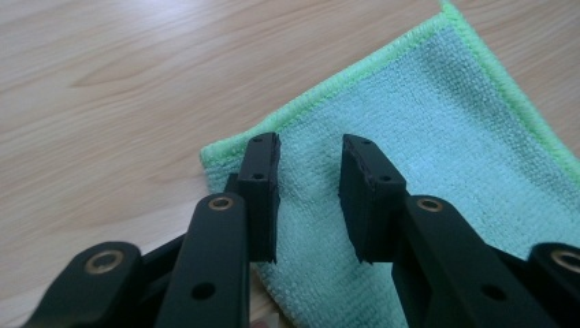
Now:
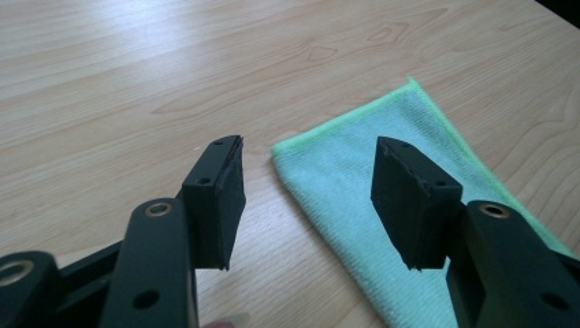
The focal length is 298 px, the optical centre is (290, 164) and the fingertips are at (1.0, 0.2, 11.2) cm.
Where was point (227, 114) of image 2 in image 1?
[189, 82]
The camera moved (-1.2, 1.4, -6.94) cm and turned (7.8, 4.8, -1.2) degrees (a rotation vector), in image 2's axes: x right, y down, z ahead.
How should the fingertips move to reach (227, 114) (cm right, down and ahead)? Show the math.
Match in image 1: (189, 82)
Lens distortion: small
Without the rotation = (189, 82) rotated by (-7.8, -4.8, 1.2) degrees = (165, 120)
Shift in x = 165 - 227 = -62 px
Pixels from centre = 165 - 290 = -125 px
Depth = (focal length × move right - pixels from centre × move ahead) / shift = (298 × (-1.2) - (-125) × (-6.94)) / (-62) = (-357.6 - 867.5) / (-62) = -1225.1 / (-62) = 19.8 cm
Right of the camera = (x - centre x) × depth / focal length = (227 - 290) × 19.8 / 298 = -4.2 cm
Down from the camera = (y - centre y) × depth / focal length = (114 - 164) × 19.8 / 298 = -3.3 cm
From the fingertips = (right, down, depth) - fingertips = (-4.2, -3.3, 19.8) - (1.0, 0.2, 11.2) = (-5.2, -3.5, 8.6) cm
If I closed now, would that point be between the fingertips? no
